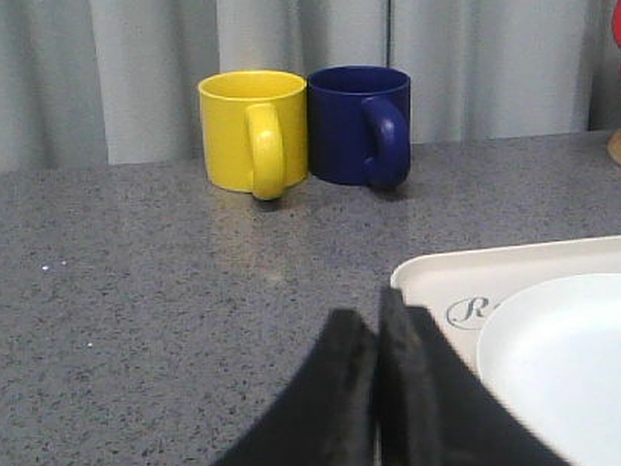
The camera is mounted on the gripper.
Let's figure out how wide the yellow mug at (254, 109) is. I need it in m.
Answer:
0.084 m
